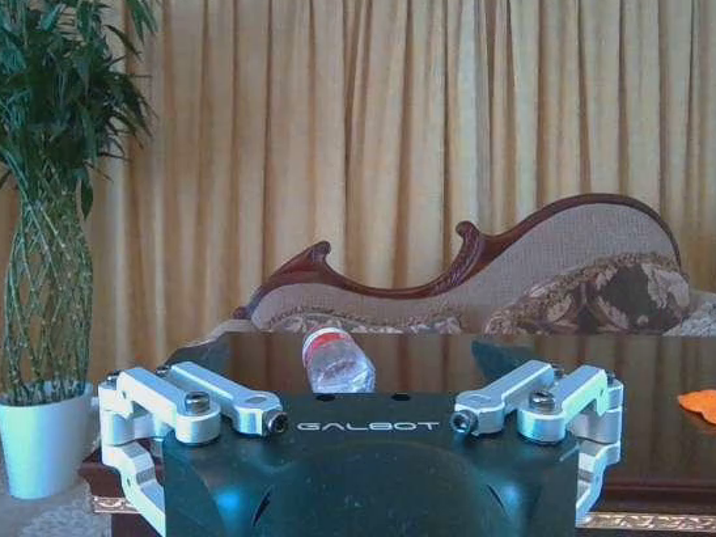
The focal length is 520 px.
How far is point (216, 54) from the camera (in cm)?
254.2
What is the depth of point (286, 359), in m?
0.677
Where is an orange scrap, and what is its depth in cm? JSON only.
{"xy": [711, 402], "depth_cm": 49.4}
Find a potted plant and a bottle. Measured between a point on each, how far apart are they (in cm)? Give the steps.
Potted plant: at (39, 84), depth ≈ 177.5 cm
Bottle: at (337, 363), depth ≈ 49.8 cm
Difference in the image plane ≈ 118.8 cm
Depth difference = 177.5 - 49.8 = 127.7 cm
Total distance = √(difference in the image plane² + depth difference²) = √(118.8² + 127.7²) = 174.4 cm
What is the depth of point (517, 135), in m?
2.512
